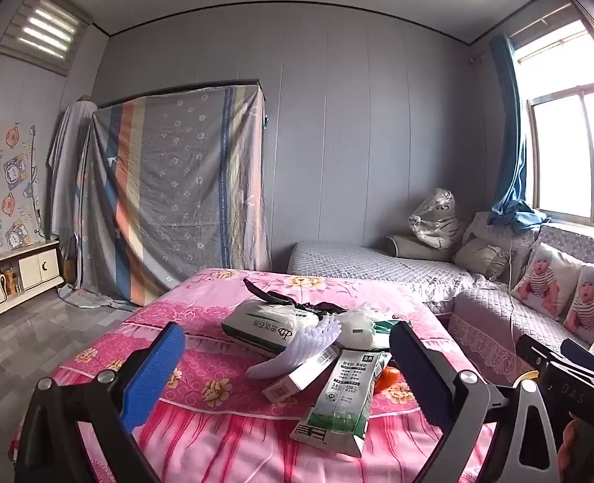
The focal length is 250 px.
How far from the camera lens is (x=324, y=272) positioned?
1.288m

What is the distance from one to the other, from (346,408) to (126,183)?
194.4 cm

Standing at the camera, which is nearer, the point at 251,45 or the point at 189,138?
the point at 189,138

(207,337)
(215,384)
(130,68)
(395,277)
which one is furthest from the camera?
(130,68)

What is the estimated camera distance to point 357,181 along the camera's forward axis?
2.085 m

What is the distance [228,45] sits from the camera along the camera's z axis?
1.834 meters

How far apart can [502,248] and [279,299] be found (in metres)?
1.798

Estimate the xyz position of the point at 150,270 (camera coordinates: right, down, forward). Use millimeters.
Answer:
(-1048, 200, 1588)

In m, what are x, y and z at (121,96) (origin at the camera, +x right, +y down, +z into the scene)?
(-1.830, -1.570, 1.861)

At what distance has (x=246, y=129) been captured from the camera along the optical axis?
1.508 metres

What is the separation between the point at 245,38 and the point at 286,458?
278.5cm

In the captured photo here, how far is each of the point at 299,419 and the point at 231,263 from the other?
144.8cm

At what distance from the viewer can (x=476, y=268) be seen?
1480mm

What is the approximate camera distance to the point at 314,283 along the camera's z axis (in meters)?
0.770

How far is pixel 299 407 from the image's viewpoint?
27.9 cm

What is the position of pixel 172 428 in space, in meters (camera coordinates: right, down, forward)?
(-0.144, 0.219, 0.209)

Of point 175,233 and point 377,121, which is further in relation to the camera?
point 377,121

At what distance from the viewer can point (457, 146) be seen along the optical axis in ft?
6.611

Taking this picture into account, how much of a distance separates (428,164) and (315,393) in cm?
232.4

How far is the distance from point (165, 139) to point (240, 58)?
44.69 inches

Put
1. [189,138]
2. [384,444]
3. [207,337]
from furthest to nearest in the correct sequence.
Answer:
[189,138] > [207,337] > [384,444]

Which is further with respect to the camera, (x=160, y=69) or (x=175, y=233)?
(x=160, y=69)

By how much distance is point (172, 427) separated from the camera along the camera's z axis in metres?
0.211
